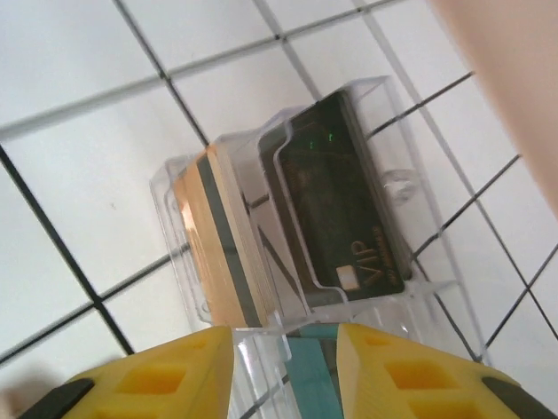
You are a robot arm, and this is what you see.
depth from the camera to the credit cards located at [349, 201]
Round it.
approximately 0.15 meters
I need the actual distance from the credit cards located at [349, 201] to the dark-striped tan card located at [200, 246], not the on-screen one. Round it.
approximately 0.08 meters
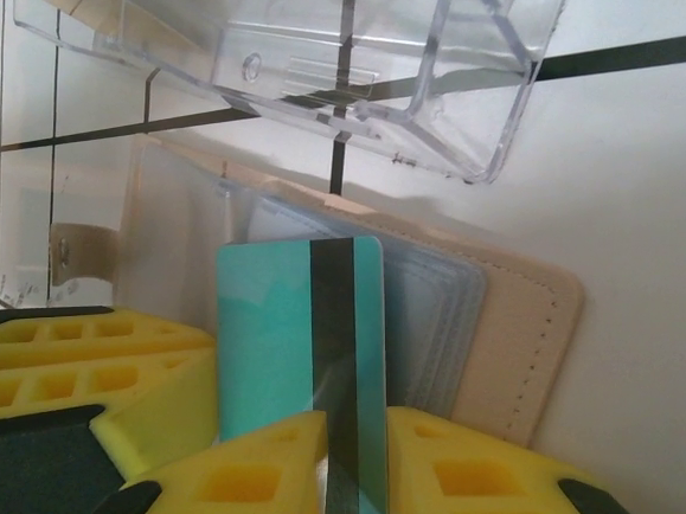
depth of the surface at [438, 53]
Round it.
approximately 0.10 meters
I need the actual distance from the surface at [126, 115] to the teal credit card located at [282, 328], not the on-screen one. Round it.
approximately 0.13 meters
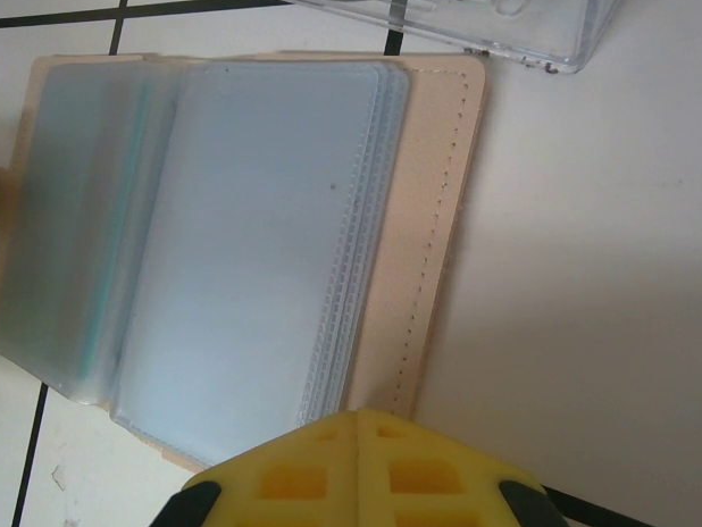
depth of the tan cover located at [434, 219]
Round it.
approximately 0.09 meters
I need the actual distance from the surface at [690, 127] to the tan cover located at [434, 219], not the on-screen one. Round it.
approximately 0.05 meters
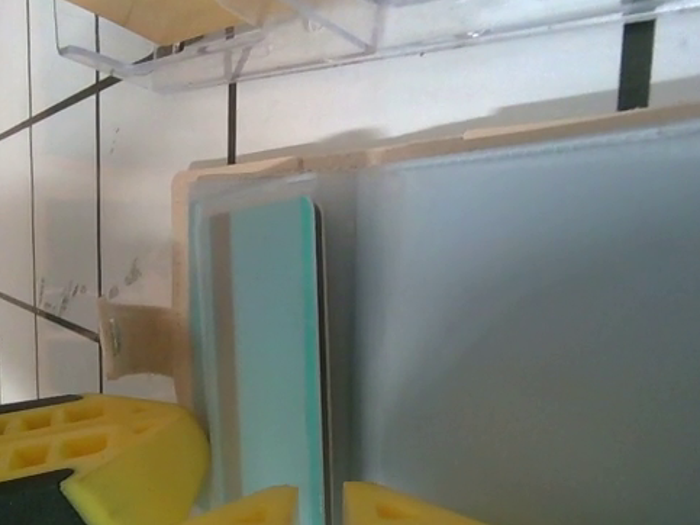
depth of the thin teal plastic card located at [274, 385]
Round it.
approximately 0.12 meters
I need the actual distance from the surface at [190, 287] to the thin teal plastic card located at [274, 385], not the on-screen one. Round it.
approximately 0.05 meters
